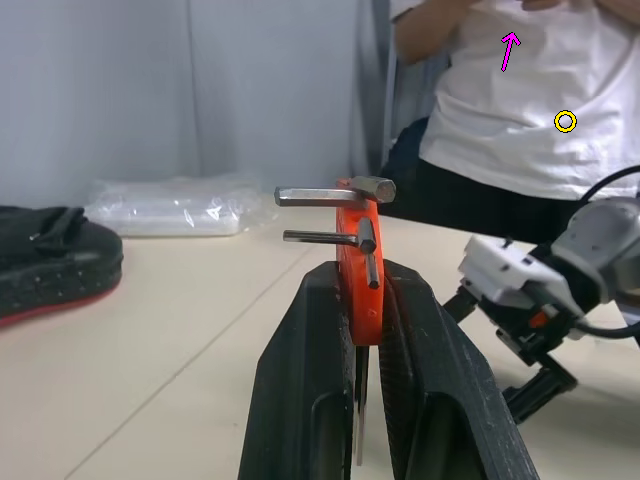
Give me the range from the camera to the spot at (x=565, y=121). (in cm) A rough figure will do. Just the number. 66
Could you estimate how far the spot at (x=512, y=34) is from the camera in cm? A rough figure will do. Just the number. 66
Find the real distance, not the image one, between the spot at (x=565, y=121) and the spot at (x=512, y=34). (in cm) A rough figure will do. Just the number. 17
